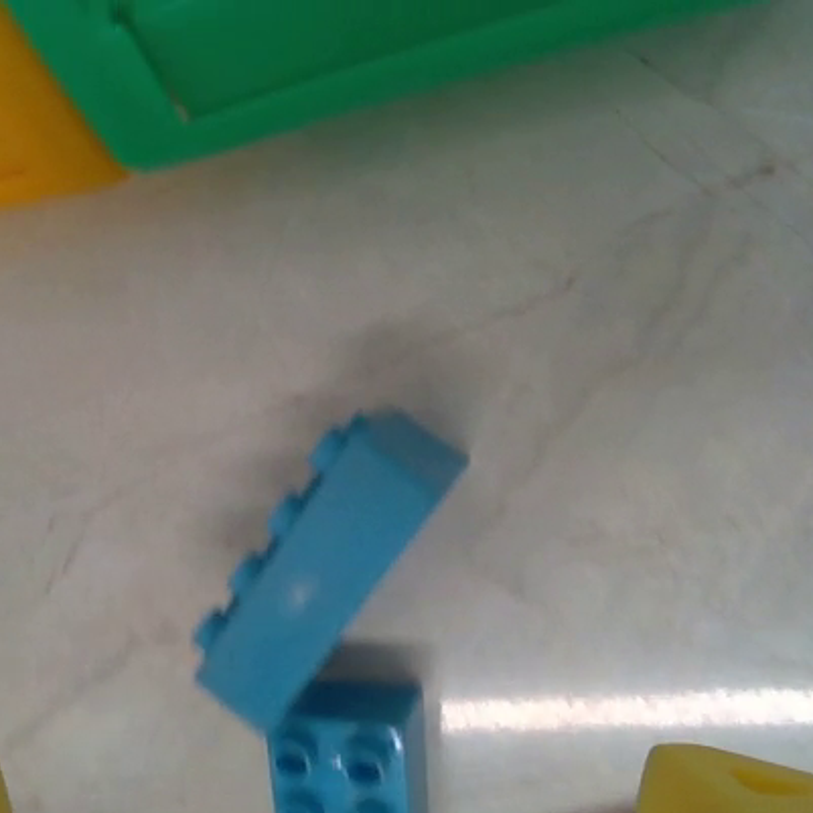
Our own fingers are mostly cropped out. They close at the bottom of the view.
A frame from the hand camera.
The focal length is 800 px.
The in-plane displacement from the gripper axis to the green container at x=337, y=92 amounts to 0.003 m to the right and 0.073 m up.
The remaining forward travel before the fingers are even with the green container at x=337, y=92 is 0.071 m.
